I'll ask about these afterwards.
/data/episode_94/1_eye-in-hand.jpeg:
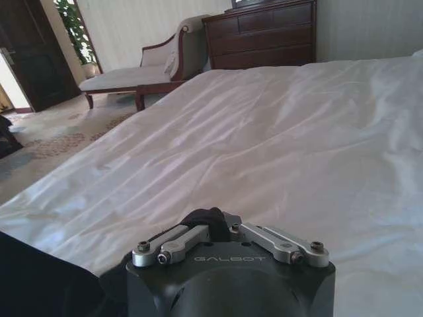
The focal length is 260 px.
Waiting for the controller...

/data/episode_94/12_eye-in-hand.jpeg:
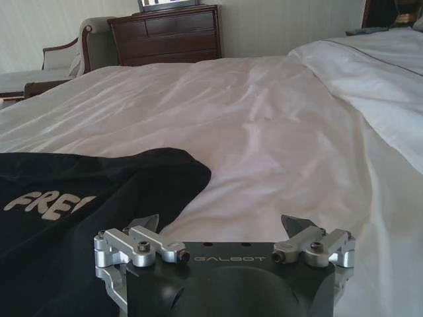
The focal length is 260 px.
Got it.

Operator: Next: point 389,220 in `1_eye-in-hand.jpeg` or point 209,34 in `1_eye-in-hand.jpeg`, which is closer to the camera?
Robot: point 389,220 in `1_eye-in-hand.jpeg`
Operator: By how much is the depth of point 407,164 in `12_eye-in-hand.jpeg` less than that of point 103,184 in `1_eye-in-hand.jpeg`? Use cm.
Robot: 25.6 centimetres
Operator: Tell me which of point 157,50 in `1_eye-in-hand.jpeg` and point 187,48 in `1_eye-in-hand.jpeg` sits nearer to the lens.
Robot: point 187,48 in `1_eye-in-hand.jpeg`
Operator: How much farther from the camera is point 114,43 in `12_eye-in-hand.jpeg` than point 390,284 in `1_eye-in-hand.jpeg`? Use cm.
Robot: 267.5 centimetres
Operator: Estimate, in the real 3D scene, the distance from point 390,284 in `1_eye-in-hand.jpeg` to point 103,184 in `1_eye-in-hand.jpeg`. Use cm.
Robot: 60.2 centimetres
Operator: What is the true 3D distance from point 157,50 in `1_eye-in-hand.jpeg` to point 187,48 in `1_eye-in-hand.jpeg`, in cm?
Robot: 92.1 centimetres
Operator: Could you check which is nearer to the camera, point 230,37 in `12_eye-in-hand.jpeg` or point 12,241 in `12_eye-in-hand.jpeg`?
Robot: point 12,241 in `12_eye-in-hand.jpeg`
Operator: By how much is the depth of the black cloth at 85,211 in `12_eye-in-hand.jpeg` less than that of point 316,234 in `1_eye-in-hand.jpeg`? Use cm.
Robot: 6.5 centimetres
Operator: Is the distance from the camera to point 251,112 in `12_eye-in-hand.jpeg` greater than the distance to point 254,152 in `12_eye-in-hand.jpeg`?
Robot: yes
